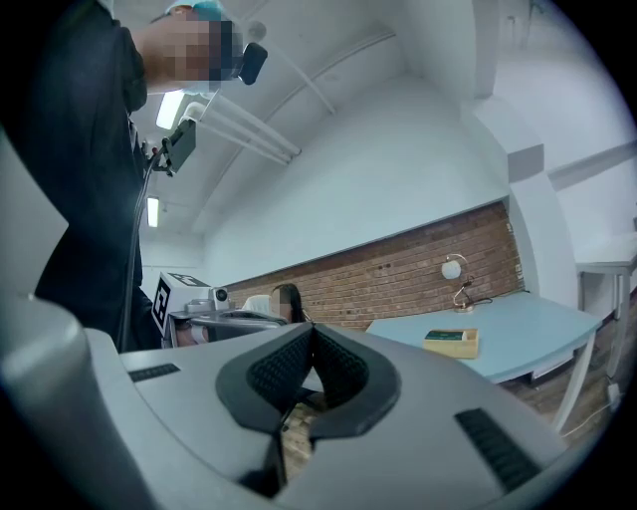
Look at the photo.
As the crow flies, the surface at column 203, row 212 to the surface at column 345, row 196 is 3.3 m.
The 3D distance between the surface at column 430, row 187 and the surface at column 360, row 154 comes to 0.7 m.
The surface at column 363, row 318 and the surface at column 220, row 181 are 2.9 m apart.
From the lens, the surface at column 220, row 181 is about 2.2 m away.
